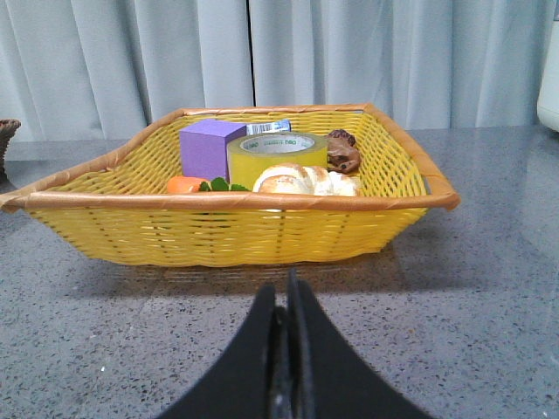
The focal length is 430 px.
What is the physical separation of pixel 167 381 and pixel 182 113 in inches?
17.54

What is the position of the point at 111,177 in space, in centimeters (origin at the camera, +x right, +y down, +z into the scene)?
(-15.5, -2.0, 40.5)

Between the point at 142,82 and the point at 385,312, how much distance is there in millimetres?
643

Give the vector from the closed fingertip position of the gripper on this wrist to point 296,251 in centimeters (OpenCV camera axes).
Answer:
(1.1, 0.5, 18.3)

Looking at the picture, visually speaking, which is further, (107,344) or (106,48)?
(106,48)

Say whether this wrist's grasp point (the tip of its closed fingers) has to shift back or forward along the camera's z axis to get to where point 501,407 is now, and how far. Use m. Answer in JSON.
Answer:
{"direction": "forward", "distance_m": 0.089}

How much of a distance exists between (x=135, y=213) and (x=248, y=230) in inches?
2.80

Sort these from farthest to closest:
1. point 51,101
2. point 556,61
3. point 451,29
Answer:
point 51,101, point 451,29, point 556,61

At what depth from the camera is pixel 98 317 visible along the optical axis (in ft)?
0.947

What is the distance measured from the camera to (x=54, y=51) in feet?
2.431

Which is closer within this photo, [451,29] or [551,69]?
[551,69]

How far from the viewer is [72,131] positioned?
0.796 m

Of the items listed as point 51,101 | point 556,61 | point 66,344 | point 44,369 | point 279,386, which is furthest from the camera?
point 51,101

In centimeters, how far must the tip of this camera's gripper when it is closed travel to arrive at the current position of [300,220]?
15.6

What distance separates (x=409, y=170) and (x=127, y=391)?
25.2 cm

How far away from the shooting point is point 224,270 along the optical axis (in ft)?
1.102

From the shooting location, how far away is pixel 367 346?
249 millimetres

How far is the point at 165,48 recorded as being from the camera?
73.1cm

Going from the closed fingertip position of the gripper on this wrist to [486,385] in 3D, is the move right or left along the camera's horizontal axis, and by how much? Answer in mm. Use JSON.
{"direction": "right", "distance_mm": 103}

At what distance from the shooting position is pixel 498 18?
2.178 feet

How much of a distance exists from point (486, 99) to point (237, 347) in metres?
0.754

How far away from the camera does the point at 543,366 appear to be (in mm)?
227

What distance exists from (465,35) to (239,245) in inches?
23.52

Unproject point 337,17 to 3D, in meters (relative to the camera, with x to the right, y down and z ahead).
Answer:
(0.095, -0.285, 0.679)

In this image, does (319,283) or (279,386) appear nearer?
(279,386)

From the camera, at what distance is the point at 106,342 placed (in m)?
0.264

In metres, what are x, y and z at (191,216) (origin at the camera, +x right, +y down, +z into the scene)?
(-0.053, 0.011, 0.270)
